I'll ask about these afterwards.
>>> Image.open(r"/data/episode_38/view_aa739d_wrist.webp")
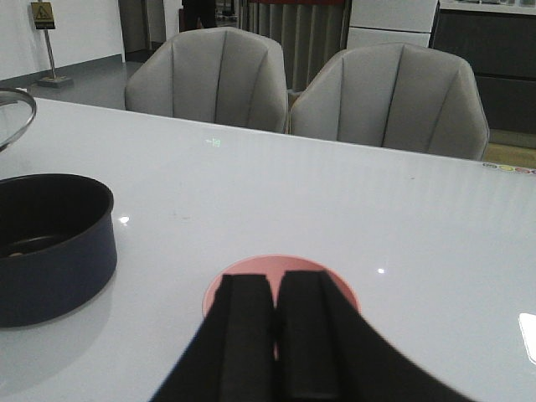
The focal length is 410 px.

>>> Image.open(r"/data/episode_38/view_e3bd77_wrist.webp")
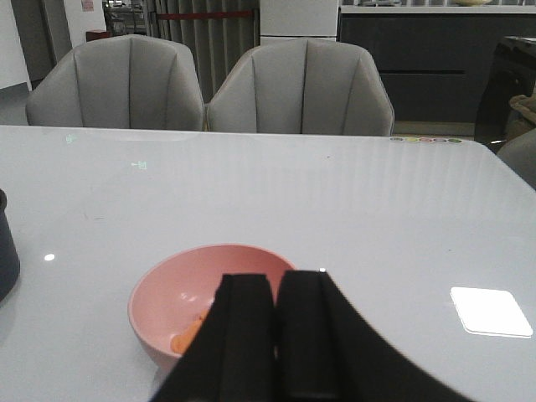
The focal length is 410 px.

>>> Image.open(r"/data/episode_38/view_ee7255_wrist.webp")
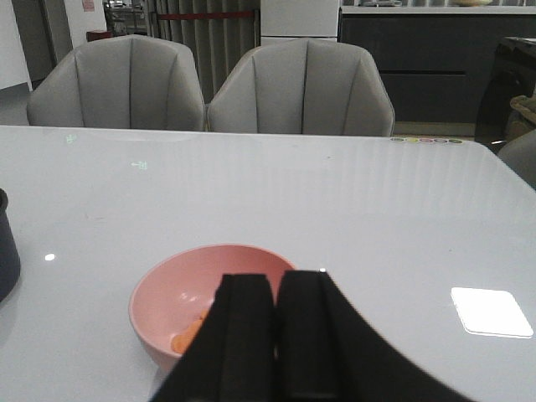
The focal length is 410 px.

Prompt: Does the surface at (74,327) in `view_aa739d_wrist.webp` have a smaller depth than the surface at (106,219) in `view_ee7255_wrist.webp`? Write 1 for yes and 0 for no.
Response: 1

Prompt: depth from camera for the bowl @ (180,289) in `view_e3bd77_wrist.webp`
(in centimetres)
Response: 38.2

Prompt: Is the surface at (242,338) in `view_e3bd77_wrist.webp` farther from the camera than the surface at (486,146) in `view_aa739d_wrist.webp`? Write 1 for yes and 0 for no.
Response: 0

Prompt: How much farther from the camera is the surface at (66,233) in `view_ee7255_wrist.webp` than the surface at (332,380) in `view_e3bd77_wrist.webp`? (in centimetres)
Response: 43.9

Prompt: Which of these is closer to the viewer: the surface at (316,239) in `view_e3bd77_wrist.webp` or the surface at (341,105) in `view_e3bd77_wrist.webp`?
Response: surface at (316,239) in `view_e3bd77_wrist.webp`

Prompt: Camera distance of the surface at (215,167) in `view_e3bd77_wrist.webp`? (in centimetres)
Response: 71.8

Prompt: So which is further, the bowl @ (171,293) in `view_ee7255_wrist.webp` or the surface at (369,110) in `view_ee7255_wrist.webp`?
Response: surface at (369,110) in `view_ee7255_wrist.webp`

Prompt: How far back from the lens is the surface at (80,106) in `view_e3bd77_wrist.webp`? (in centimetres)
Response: 116.7

